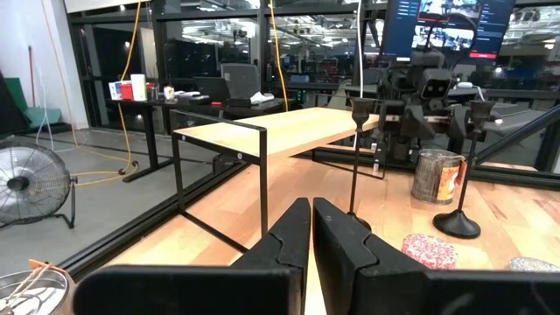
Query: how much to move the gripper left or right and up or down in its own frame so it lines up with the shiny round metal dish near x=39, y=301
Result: Left: 26.0cm and down: 17.9cm.
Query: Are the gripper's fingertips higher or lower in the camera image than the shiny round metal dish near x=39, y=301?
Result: Higher.
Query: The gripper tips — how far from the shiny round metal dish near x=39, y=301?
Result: About 34.0cm.
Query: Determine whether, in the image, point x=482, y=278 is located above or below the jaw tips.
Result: Below.
